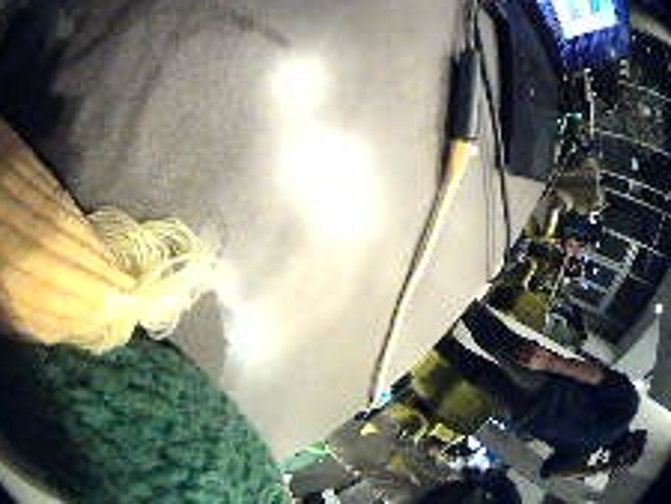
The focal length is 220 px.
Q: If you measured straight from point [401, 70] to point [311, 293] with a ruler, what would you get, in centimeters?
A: around 12.9 centimeters
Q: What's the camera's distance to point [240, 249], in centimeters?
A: around 8.6 centimeters
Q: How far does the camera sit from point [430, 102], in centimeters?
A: around 11.4 centimeters
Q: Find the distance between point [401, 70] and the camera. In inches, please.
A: around 3.7 inches
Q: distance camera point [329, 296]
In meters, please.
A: around 0.122 meters
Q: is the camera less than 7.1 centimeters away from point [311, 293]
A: no
